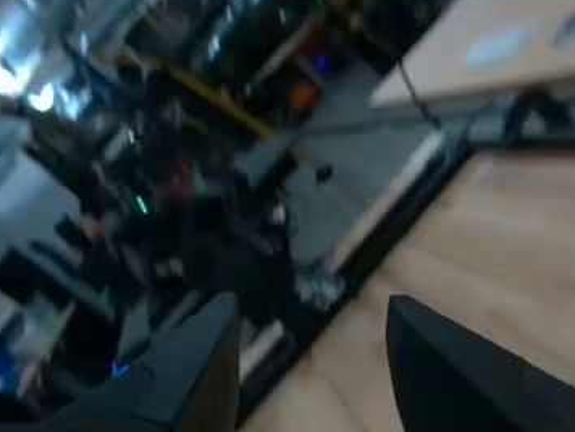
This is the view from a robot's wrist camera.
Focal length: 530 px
Find the distance between the spot at pixel [79, 39] and the camera.
14.6 ft
When you look at this picture and think about how far things are from the camera, which would you say is nearer, the spot at pixel [385, 390] or the spot at pixel [306, 123]?
The spot at pixel [385, 390]
How much farther from the camera is the spot at pixel [538, 2] than the spot at pixel [509, 211]?
1.0 ft
Distance of the spot at pixel [37, 241] relative to the spot at pixel [272, 91]?
8.1 ft
How far from the camera would you say the spot at pixel [272, 91] is?
15.9 ft
Give me the range from the camera to the spot at pixel [37, 241].
14.4 ft
